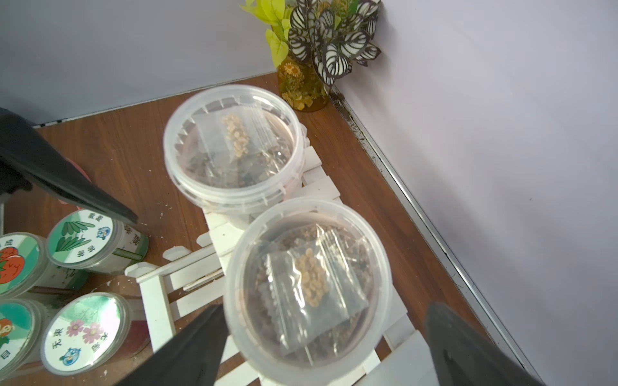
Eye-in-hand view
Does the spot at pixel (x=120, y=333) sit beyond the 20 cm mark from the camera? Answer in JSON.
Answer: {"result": true}
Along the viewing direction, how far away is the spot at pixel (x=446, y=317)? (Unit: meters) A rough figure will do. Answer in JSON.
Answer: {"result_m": 0.08}
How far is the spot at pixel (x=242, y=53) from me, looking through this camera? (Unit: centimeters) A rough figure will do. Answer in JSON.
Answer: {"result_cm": 59}
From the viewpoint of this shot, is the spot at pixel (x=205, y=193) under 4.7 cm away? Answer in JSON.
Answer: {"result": false}
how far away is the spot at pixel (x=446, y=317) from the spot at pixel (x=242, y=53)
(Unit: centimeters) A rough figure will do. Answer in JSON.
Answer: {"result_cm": 70}
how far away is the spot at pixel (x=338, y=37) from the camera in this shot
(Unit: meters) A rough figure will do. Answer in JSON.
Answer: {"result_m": 0.38}
